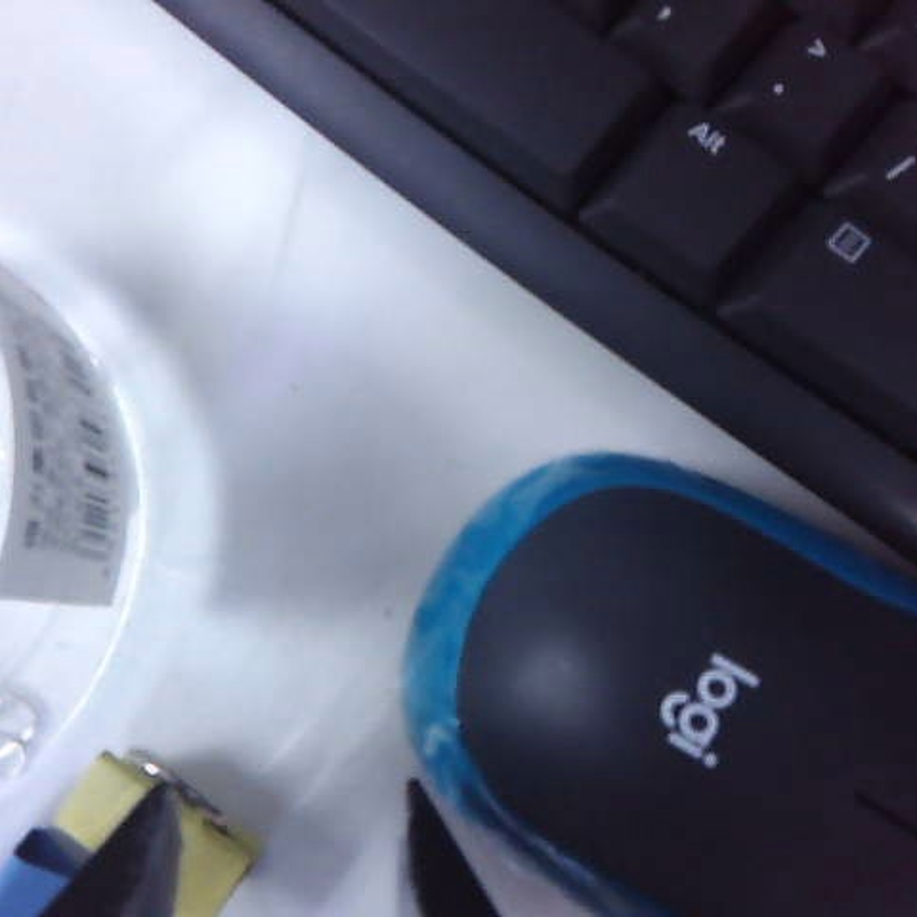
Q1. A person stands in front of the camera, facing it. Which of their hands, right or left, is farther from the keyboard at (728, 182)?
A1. right

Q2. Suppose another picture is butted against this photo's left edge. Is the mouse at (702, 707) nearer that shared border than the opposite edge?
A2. no

